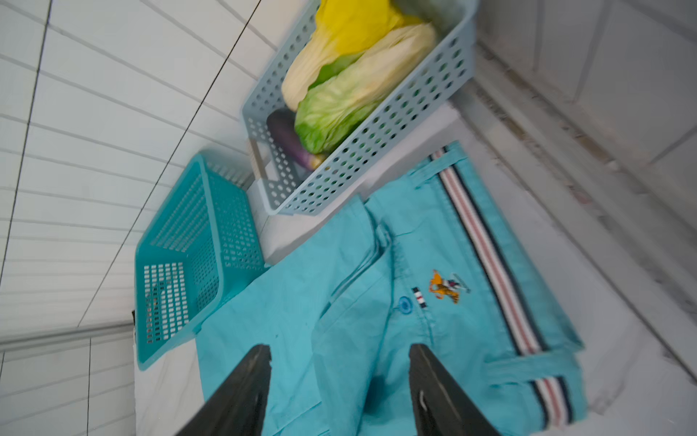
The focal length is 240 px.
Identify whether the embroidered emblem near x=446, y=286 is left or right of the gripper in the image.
Right.
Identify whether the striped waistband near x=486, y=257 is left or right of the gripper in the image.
Right.
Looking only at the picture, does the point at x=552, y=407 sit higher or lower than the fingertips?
Lower.
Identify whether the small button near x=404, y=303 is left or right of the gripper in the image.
Right.
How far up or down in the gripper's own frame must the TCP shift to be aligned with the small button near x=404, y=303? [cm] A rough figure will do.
10 centimeters down.
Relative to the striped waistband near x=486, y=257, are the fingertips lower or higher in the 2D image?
Lower.
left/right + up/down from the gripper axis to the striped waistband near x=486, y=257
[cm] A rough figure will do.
12 centimeters right; 3 centimeters down.
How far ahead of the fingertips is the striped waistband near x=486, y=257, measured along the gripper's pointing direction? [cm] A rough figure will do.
Around 10 centimeters.
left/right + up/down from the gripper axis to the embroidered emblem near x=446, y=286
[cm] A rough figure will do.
9 centimeters right; 6 centimeters down.
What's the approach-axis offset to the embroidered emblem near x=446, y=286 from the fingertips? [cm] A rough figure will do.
Around 11 centimeters.
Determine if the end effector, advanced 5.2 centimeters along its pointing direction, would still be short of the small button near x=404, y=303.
Yes.
